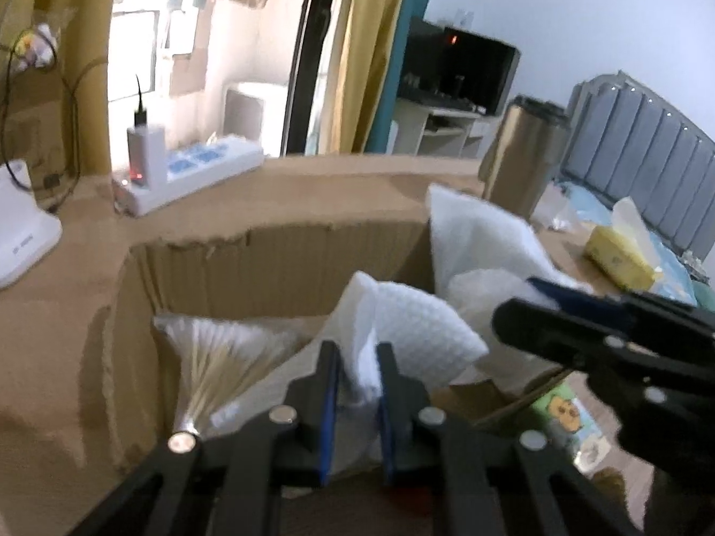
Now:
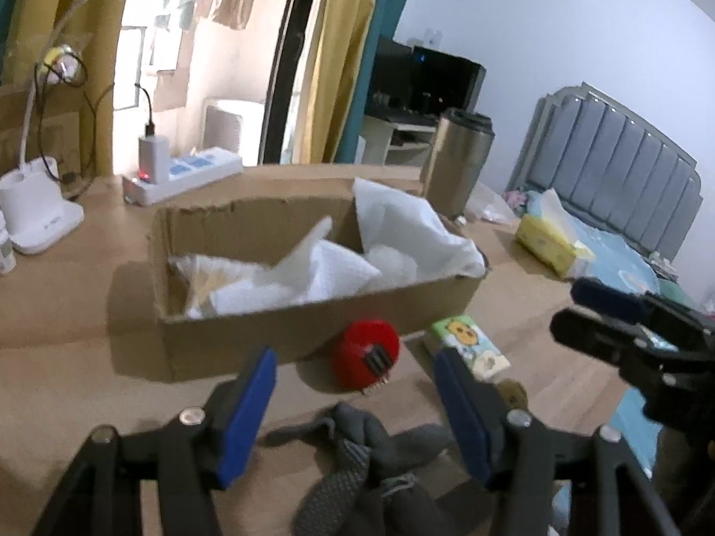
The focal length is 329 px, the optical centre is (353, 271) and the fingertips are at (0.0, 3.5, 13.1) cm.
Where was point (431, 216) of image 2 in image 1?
[534, 245]
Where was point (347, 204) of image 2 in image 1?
[419, 228]
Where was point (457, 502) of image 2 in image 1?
out of view
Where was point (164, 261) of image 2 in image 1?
[148, 324]
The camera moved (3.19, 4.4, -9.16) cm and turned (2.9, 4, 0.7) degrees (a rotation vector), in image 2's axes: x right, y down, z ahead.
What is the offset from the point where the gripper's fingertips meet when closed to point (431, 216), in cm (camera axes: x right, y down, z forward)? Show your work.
In image 1: (534, 245)
Lens distortion: too large to triangulate
Depth ~ 30.1 cm
Right of the camera ~ 7.3 cm
Down from the camera ~ -5.2 cm
From the fingertips = (right, down, depth) - fingertips = (7.3, -5.2, 30.1) - (0.0, 3.5, 13.1) = (7.3, -8.7, 17.0) cm
If I closed now, would that point be between the fingertips? no
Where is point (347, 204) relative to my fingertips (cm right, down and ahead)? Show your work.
In image 1: (419, 228)
Lens distortion: small
Corrected for the turn = (419, 228) rotated by (-2.9, -4, -0.7) degrees = (395, 245)
Shift in x = 395 - 347 = 48 px
Pixels from centre = 395 - 353 = 42 px
Depth = (focal length * move right - pixels from centre * move ahead) / shift = (329 * 3.19 - 42 * (-9.16)) / 48 = (1049.51 - (-384.72)) / 48 = 1434.23 / 48 = 29.9 cm
Right of the camera = (x - centre x) * depth / focal length = (347 - 353) * 29.9 / 329 = -0.5 cm
Down from the camera = (y - centre y) * depth / focal length = (204 - 271) * 29.9 / 329 = -6.1 cm
From the fingertips = (right, down, depth) - fingertips = (-0.5, -6.1, 29.9) - (0.0, 3.5, 13.1) = (-0.5, -9.6, 16.8) cm
If I closed now, would that point be between the fingertips? no
